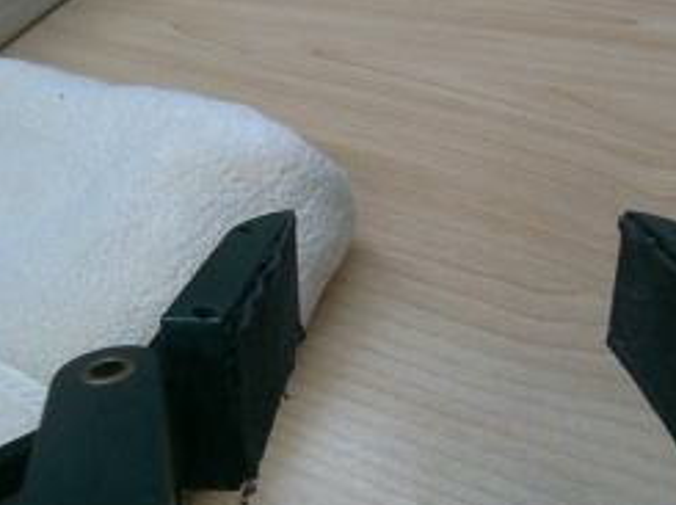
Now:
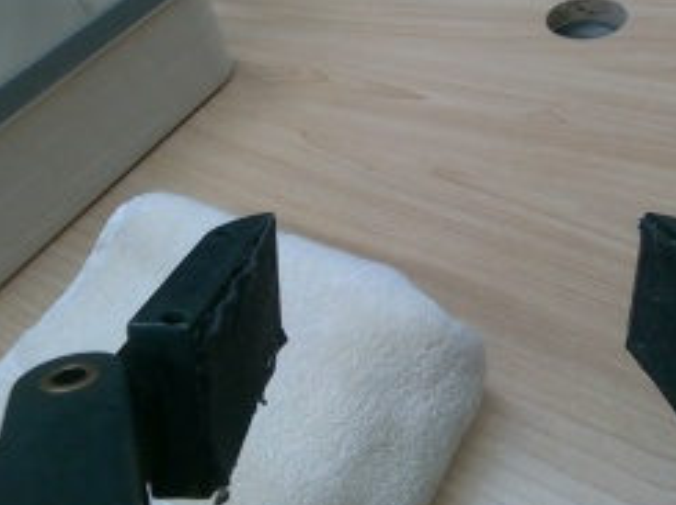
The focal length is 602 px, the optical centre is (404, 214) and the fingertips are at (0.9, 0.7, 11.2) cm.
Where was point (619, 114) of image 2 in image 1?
out of view
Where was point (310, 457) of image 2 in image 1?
[141, 283]
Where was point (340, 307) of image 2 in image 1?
[183, 135]
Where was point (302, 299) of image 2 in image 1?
[140, 131]
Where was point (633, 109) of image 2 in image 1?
out of view
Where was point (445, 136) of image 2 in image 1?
[326, 19]
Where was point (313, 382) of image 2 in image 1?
[148, 208]
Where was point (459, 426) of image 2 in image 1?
[321, 262]
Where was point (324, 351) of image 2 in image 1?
[161, 178]
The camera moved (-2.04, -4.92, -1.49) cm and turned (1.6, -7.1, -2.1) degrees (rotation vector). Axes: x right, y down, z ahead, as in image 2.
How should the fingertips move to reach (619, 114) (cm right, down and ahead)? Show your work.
In image 1: out of view, so can't triangulate
Estimated depth: about 31.1 cm
Right of the camera = (x - centre x) * depth / focal length = (619 - 404) * 31.1 / 602 = 11.1 cm
Down from the camera = (y - centre y) * depth / focal length = (114 - 214) * 31.1 / 602 = -5.2 cm
Offset = (right, down, depth) - fingertips = (11.1, -5.2, 31.1) - (0.9, 0.7, 11.2) = (10.2, -5.9, 19.9) cm
Between the fingers? no
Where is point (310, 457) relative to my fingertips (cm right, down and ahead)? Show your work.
In image 1: (141, 283)
Lens distortion: small
Without the rotation = (141, 283) rotated by (-1.6, 7.1, 2.1) degrees = (222, 289)
Parallax in y = 289 - 457 = -168 px
Pixels from centre = 289 - 214 = 75 px
Depth = (focal length * move down - pixels from centre * move ahead) / parallax = (602 * (-4.92) - 75 * (-1.49)) / (-168) = (-2961.84 - (-111.75)) / (-168) = -2850.09 / (-168) = 17.0 cm
Right of the camera = (x - centre x) * depth / focal length = (310 - 404) * 17.0 / 602 = -2.7 cm
Down from the camera = (y - centre y) * depth / focal length = (457 - 214) * 17.0 / 602 = 6.9 cm
Offset = (right, down, depth) - fingertips = (-2.7, 6.9, 17.0) - (0.9, 0.7, 11.2) = (-3.6, 6.2, 5.8) cm
Between the fingers? no
